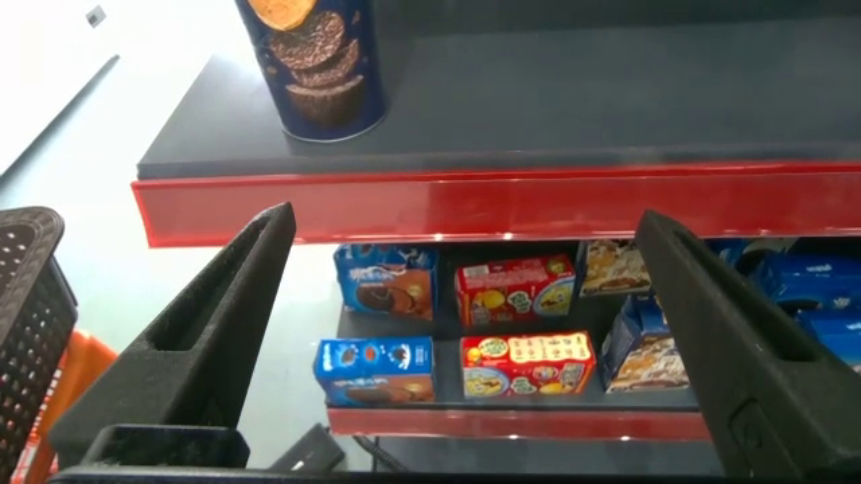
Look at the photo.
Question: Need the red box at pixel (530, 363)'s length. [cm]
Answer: 13.9

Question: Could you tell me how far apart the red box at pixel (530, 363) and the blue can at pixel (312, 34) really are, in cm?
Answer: 38.2

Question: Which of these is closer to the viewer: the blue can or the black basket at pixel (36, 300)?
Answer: blue can

